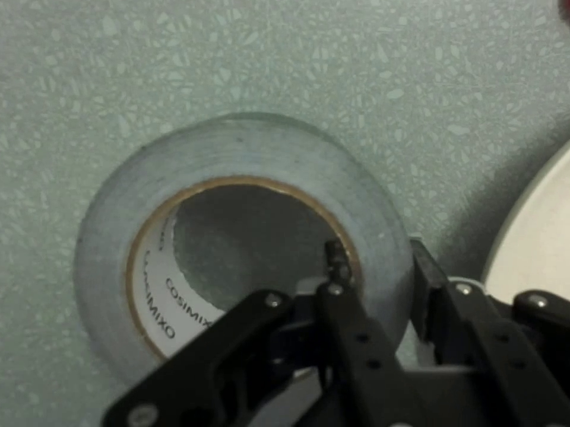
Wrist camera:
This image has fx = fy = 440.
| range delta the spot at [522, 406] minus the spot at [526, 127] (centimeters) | -13.2 |
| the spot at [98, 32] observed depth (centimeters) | 19.4 |
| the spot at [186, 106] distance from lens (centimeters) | 20.5 |
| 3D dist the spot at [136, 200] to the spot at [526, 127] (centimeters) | 17.9 |
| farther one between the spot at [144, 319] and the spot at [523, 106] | spot at [523, 106] |
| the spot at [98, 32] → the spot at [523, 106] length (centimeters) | 19.6 |
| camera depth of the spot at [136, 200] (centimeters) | 14.4 |
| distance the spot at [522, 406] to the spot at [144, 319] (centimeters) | 12.6 |
